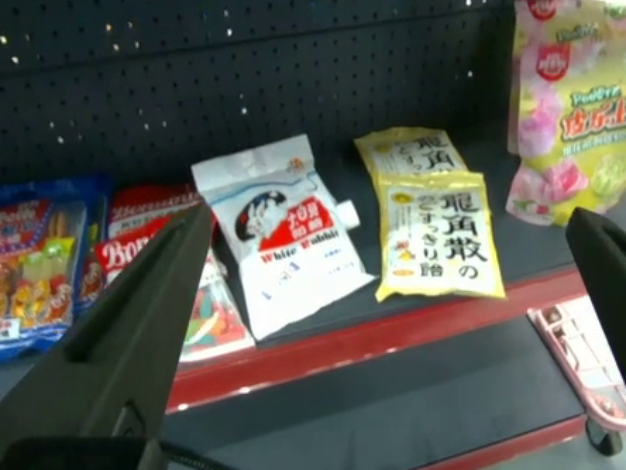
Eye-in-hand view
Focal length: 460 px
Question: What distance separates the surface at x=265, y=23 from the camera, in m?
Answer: 0.529 m

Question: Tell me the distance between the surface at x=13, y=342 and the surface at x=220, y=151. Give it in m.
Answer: 0.313 m

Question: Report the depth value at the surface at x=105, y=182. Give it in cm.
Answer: 60.3 cm

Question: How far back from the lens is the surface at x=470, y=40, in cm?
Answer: 59.2 cm

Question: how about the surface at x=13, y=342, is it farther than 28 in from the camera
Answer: nope

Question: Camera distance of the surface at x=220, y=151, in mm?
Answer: 627 mm

